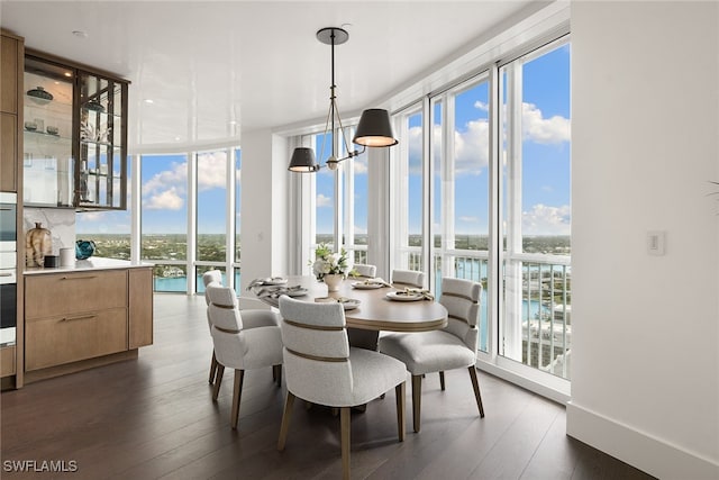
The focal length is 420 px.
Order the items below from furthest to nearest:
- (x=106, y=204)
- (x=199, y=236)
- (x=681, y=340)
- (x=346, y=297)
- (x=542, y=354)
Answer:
(x=199, y=236) > (x=106, y=204) > (x=542, y=354) > (x=346, y=297) > (x=681, y=340)

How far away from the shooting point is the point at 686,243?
1986mm

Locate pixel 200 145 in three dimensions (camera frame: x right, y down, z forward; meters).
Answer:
(-2.91, -1.73, 7.77)

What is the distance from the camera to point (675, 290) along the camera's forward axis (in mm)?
2029

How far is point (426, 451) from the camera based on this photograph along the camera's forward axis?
234cm

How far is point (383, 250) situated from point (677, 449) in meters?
3.55

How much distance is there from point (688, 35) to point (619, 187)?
75cm

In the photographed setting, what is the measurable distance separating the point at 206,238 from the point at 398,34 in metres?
6.00

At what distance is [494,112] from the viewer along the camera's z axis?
371cm

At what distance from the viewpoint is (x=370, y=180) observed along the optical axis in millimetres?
5422

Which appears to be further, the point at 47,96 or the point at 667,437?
the point at 47,96

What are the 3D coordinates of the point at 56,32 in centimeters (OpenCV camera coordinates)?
(-238, -164, 334)

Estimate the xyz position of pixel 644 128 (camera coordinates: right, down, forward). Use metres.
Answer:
(1.45, -0.57, 2.17)

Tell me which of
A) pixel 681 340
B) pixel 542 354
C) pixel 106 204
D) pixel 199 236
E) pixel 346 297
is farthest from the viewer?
pixel 199 236

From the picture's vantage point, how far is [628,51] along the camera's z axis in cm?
224

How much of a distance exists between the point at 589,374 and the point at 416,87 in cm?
308

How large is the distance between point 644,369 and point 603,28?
73.3 inches

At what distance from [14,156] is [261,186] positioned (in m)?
3.60

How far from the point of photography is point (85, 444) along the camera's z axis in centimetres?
241

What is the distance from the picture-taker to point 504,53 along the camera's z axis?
3490mm

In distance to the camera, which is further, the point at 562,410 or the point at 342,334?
the point at 562,410

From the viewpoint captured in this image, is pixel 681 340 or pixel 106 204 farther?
pixel 106 204

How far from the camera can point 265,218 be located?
21.6 ft
